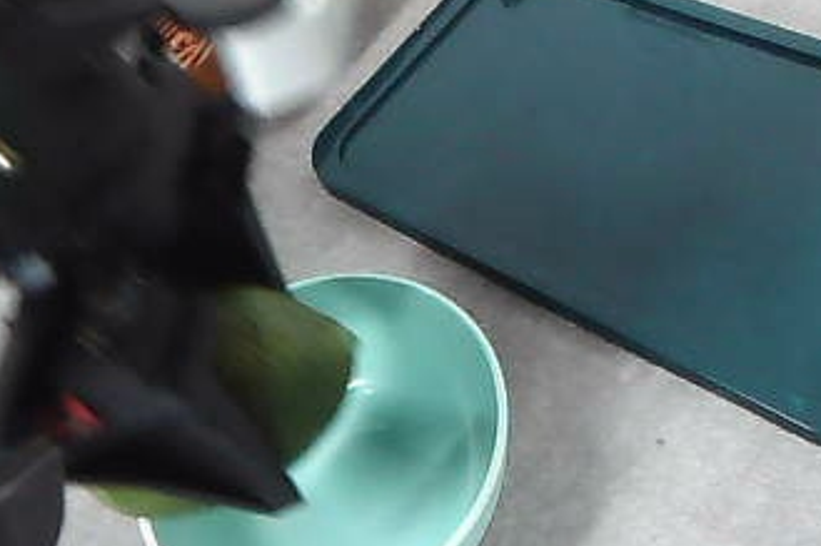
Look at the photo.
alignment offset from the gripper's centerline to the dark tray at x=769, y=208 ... Right: 0.11 meters, down: 0.09 meters.
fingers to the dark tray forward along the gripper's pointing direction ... 0.30 meters.
